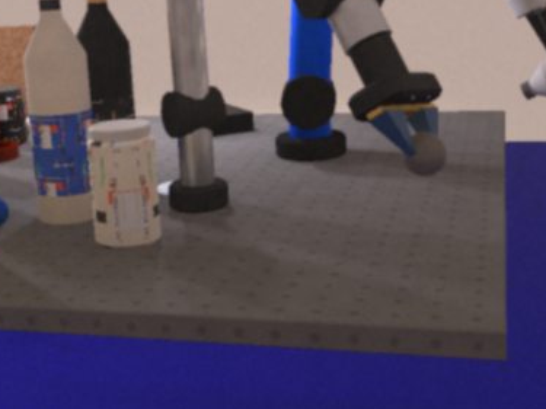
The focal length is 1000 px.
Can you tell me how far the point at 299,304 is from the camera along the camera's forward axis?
1040mm

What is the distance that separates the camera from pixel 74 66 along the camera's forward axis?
1.333 m

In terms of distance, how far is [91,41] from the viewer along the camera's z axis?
4.710 ft

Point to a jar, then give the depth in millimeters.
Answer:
[3,114], 1919 millimeters

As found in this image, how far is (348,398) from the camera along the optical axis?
279.4cm

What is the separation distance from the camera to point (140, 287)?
1109 millimetres

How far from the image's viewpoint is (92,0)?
1.444 m

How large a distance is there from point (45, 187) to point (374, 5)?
586 millimetres

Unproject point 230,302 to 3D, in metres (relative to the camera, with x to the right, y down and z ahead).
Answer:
(-0.045, 0.103, 1.055)

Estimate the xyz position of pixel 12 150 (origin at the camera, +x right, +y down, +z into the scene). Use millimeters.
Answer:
(-484, -100, 1814)

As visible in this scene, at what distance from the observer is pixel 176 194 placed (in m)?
1.401

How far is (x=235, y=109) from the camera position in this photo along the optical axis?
6.553 feet
